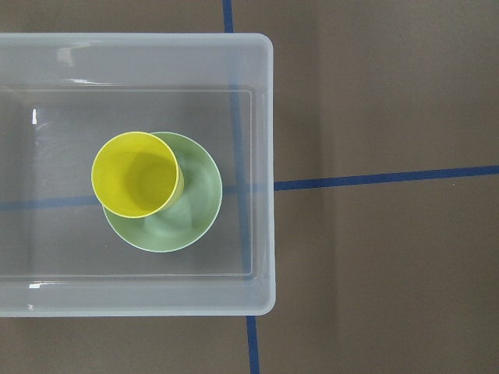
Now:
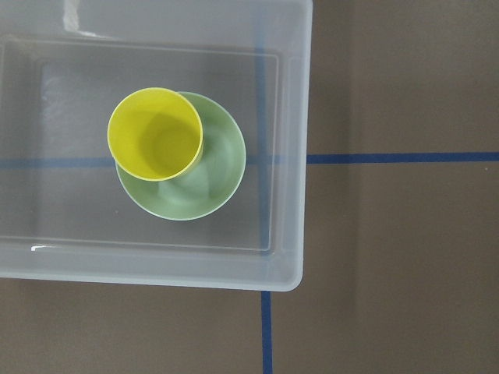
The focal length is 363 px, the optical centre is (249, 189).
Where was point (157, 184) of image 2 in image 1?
[142, 218]
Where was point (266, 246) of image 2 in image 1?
[248, 271]
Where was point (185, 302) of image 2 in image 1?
[174, 329]
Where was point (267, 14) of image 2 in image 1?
[234, 57]
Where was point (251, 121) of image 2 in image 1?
[229, 153]
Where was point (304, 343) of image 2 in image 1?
[291, 363]
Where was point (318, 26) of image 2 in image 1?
[287, 62]
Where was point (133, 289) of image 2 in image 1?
[125, 319]
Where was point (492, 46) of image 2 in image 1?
[452, 69]
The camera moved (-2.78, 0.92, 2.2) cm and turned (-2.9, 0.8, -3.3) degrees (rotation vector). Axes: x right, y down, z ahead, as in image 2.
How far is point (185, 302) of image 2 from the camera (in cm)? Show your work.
In image 1: (174, 329)
Lens distortion: small
Corrected for the turn = (174, 329) rotated by (2.9, -0.8, 3.3) degrees = (163, 304)
Disparity in x = 163 - 185 = -22 px
Pixels from centre = 163 - 249 = -86 px
Depth = (focal length * move right - pixels from centre * move ahead) / disparity = (363 * (-2.78) - (-86) * 2.2) / (-22) = (-1009.14 - (-189.2)) / (-22) = -819.94 / (-22) = 37.3 cm
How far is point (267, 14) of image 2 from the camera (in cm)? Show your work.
In image 1: (234, 57)
Lens distortion: small
Corrected for the turn = (234, 57) rotated by (2.9, -0.8, 3.3) degrees = (237, 35)
Disparity in x = 237 - 267 = -30 px
Pixels from centre = 237 - 249 = -12 px
Depth = (focal length * move right - pixels from centre * move ahead) / disparity = (363 * (-2.78) - (-12) * 2.2) / (-30) = (-1009.14 - (-26.4)) / (-30) = -982.74 / (-30) = 32.8 cm
